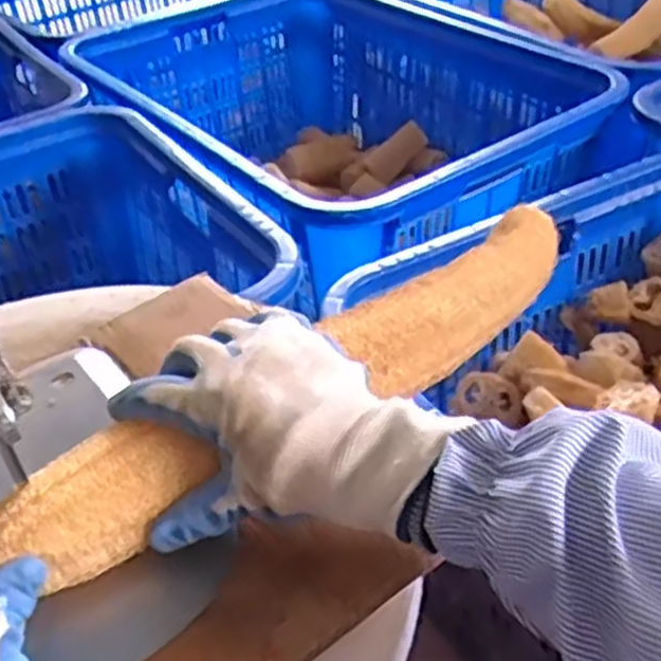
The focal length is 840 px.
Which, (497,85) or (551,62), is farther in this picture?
(497,85)

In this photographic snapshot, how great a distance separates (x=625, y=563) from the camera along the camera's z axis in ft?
1.077

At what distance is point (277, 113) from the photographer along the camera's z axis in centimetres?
188.2

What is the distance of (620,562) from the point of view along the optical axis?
329 mm

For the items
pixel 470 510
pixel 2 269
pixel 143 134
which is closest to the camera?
pixel 470 510

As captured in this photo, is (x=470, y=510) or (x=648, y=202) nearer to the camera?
(x=470, y=510)

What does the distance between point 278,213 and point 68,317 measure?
424mm

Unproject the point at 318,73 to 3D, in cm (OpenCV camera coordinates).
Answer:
(-2.5, -56.1, 184.3)

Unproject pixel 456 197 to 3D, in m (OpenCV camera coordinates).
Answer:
(0.165, -0.174, 1.104)

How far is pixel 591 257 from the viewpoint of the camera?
3.375 feet

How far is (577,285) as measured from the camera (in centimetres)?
103.6

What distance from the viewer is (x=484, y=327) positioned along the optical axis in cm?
52.7

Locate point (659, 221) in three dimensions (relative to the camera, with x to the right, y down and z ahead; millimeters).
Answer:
(415, -137, 1064)

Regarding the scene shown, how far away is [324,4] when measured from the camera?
5.705ft

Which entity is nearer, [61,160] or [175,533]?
[175,533]

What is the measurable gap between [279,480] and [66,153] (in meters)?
0.975

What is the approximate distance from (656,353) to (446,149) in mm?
794

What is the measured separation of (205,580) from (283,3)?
151.3cm

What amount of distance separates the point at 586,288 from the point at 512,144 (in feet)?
0.741

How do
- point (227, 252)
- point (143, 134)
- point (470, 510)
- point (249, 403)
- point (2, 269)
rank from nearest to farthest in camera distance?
1. point (470, 510)
2. point (249, 403)
3. point (227, 252)
4. point (143, 134)
5. point (2, 269)

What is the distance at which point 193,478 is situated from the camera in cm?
43.4

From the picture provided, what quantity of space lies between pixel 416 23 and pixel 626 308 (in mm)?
789

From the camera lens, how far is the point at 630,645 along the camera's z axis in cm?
32.2
